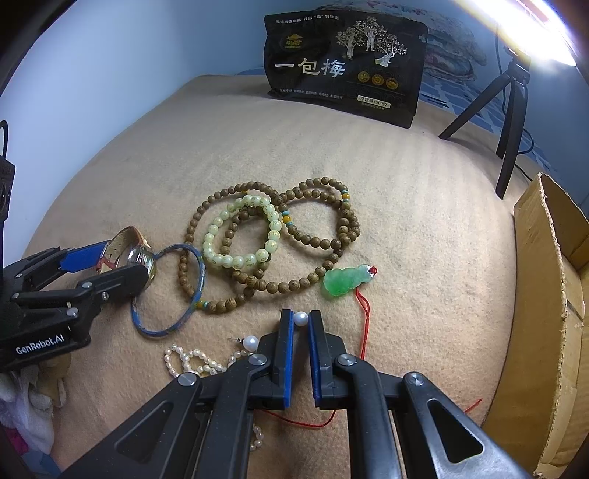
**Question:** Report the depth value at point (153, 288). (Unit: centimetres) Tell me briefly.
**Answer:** Along the camera's viewing axis, point (153, 288) is 14.1 centimetres out.

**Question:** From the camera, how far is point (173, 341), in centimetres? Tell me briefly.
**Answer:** Relative to the camera, point (173, 341) sits at a depth of 12.1 centimetres.

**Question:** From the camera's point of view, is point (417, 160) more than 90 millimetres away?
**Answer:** Yes

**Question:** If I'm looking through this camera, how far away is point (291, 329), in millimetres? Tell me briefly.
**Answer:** From where the picture was taken, point (291, 329) is about 101 millimetres away.

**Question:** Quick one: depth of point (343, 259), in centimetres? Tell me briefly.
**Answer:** The distance between the lens and point (343, 259) is 14.6 centimetres.

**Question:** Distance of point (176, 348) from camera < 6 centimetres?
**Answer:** No

